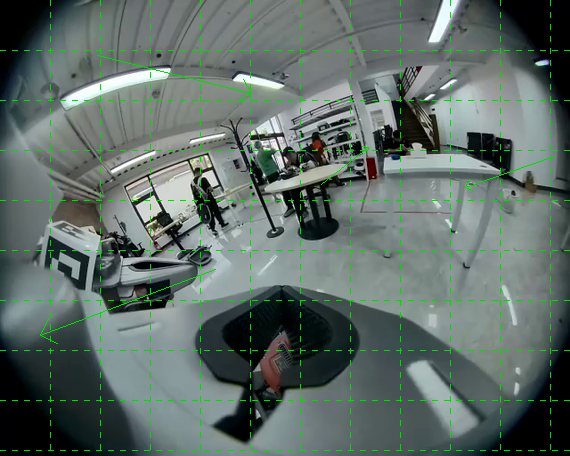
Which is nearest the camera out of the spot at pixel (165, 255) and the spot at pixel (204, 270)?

the spot at pixel (204, 270)

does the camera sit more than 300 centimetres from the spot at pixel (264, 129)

yes

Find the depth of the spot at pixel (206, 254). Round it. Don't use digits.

two hundred four centimetres

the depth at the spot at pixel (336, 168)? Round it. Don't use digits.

one hundred twenty-five centimetres

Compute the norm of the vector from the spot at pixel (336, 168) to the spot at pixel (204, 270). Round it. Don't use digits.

two hundred sixteen centimetres

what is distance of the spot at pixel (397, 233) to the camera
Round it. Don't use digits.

one hundred eleven centimetres

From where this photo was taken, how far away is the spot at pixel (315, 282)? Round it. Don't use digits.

one hundred three centimetres

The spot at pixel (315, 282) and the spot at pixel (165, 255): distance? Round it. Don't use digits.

four hundred twenty-six centimetres

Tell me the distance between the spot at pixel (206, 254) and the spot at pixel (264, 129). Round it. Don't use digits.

six hundred three centimetres

